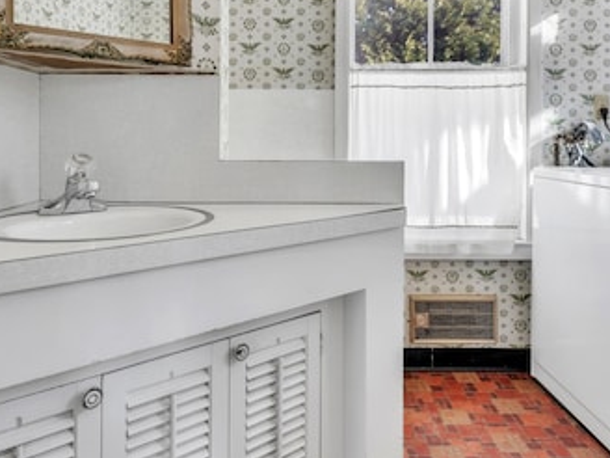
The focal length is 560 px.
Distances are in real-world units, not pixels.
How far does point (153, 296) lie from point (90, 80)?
35.2 inches

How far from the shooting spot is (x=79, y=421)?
1062 mm

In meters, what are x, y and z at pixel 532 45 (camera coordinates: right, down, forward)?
(1.09, -0.88, 2.62)

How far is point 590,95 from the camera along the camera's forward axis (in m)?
2.68

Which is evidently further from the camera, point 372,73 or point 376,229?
point 372,73

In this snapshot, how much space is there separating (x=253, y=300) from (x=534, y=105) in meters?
2.03

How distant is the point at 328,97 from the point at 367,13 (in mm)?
456

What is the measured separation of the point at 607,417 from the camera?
2092 mm

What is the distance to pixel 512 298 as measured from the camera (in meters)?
2.83

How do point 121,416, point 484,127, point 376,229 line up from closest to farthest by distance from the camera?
point 121,416 → point 376,229 → point 484,127

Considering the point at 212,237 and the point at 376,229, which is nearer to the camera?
the point at 212,237

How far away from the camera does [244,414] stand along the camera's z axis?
1326 mm

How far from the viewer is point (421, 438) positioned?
222cm

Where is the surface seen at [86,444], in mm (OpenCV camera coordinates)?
(-399, 386, 1079)

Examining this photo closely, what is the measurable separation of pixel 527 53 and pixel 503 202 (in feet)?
2.38

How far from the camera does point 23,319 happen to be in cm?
93

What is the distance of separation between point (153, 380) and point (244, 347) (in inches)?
8.4

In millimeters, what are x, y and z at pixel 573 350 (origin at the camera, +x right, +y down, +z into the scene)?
(1075, 476, 2329)

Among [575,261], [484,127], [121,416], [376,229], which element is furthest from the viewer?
[484,127]

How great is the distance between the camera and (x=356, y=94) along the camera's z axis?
2650mm

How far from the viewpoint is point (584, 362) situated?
2237 mm

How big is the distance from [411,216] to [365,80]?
0.69 metres

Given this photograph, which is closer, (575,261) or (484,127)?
(575,261)
